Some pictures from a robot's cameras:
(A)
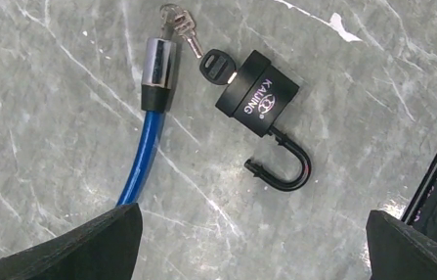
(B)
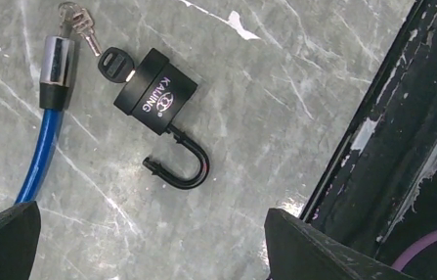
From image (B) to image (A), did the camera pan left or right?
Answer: Left.
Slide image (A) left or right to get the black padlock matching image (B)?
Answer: Left.
